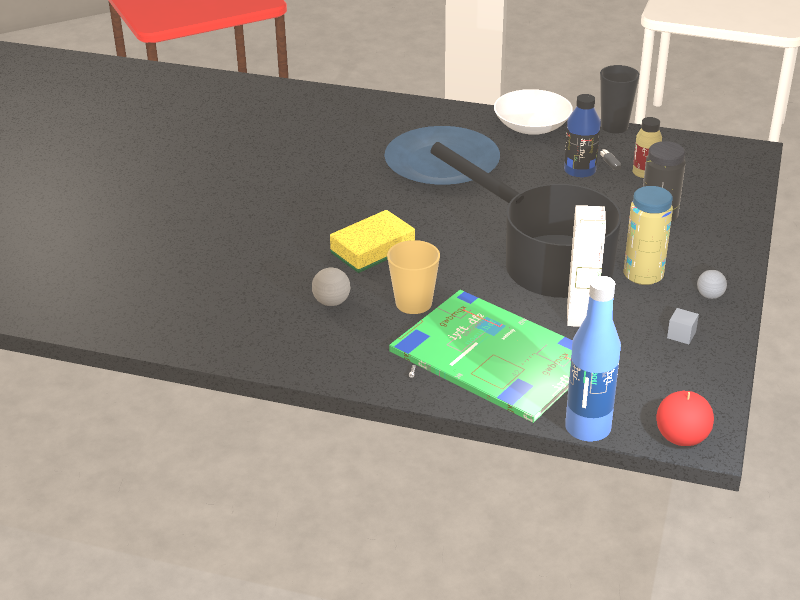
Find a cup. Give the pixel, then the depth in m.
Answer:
[617, 97], 2.271 m

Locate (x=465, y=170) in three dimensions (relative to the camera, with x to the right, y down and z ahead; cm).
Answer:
(10.2, -20.2, 202.2)

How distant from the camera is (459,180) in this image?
217.1 cm

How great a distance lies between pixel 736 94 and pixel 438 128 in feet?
7.11

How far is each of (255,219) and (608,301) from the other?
74.0 cm

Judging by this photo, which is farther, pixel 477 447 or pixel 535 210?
pixel 477 447

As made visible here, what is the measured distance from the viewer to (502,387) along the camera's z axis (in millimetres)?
1749

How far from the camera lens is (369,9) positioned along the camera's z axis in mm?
4748

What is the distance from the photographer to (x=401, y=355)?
71.63 inches

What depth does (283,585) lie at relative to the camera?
8.423 ft

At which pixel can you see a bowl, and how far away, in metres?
(533, 111), 2.378 metres

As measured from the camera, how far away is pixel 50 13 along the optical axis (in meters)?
4.66

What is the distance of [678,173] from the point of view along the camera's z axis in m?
2.03

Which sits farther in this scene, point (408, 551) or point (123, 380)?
point (123, 380)

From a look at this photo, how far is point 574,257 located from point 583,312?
3.80 inches

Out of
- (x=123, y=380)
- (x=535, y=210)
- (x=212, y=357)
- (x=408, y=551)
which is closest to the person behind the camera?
(x=212, y=357)

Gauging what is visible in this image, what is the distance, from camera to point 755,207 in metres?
2.12

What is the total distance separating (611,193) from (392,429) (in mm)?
973

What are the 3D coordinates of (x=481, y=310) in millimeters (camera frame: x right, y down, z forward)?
(118, 15, 1887)
